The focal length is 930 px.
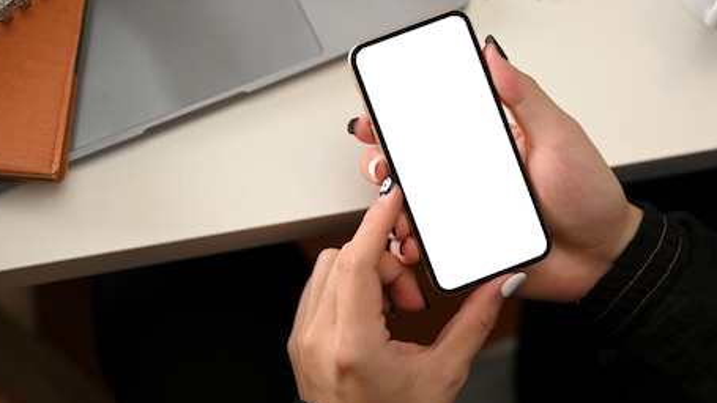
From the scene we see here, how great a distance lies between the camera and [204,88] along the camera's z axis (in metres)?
0.63

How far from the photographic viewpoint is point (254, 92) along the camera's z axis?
0.64m

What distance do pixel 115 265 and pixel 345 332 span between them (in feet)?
0.57

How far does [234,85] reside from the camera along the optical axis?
25.0 inches

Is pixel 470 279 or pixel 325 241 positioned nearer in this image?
pixel 470 279

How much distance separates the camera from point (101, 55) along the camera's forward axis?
0.64m

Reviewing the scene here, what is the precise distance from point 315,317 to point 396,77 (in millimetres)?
157

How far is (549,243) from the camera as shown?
0.58m

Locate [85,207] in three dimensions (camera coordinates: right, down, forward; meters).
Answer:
(-0.18, 0.00, 0.62)

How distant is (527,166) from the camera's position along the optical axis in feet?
2.00

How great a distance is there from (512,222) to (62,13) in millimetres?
335

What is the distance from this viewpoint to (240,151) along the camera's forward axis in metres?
0.63

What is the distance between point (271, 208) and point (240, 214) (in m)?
0.02

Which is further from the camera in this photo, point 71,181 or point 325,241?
point 325,241

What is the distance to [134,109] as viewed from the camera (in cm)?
63

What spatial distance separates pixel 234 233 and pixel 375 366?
13cm

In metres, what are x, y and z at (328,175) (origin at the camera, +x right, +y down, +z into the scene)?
(-0.02, -0.02, 0.63)

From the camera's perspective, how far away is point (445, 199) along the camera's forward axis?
0.58 metres

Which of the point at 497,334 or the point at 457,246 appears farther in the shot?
the point at 497,334

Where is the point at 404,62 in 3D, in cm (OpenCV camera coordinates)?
(3, -9, 58)

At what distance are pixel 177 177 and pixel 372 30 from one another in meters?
0.17

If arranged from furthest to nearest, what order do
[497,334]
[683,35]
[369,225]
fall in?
[497,334], [683,35], [369,225]

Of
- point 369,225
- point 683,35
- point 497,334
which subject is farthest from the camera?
point 497,334
